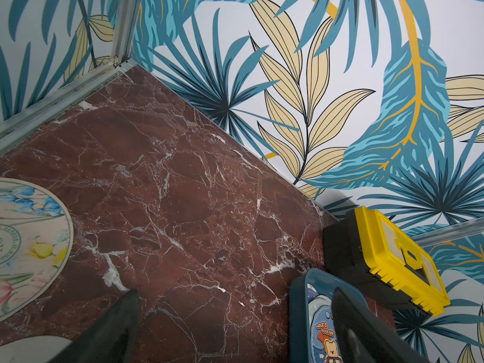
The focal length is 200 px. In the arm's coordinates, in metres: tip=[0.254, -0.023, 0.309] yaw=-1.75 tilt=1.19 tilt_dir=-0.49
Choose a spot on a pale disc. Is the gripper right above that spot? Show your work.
Pale disc: at (24, 348)
Where the gripper would land: (110, 321)
Error right in the image ~ -0.081 m
Error up in the image ~ -0.027 m
Image right, in the arm's axes = (cos(yaw), sin(yaw)) = (cos(-1.75), sin(-1.75)) = (-0.178, -0.984)
Image up, in the arm's axes = (-sin(yaw), cos(yaw)) = (0.984, -0.178)
Move = error right * image right + error up * image up = -0.081 * (-0.178, -0.984) + (-0.027) * (0.984, -0.178) = (-0.012, 0.085) m
Target = tip + move = (0.254, -0.023) + (-0.012, 0.085) = (0.242, 0.062) m
Distance to move = sqrt((-0.012)**2 + 0.085**2) = 0.086 m
Lined up (within 0.02 m)? 0.086 >= 0.02, so no
